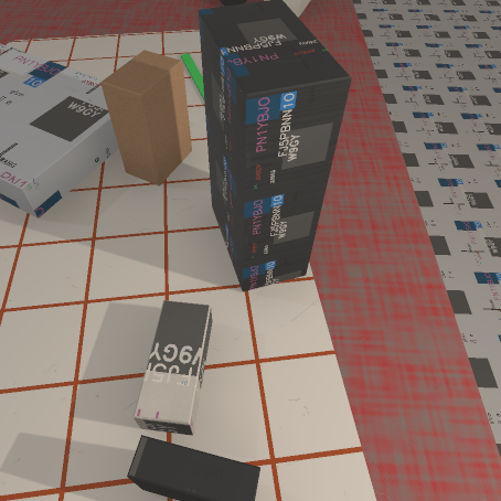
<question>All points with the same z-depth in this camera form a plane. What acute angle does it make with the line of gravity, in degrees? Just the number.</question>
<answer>54</answer>
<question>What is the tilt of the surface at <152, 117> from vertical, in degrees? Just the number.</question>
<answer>0</answer>
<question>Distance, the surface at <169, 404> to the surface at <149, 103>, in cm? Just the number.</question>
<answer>20.7</answer>
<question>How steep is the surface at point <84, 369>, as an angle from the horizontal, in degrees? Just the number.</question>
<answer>0</answer>
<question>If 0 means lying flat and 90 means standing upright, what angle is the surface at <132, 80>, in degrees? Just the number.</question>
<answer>0</answer>
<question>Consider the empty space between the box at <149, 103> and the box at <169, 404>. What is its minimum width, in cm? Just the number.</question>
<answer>12.8</answer>
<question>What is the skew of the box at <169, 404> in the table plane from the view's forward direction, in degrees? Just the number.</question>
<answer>4</answer>
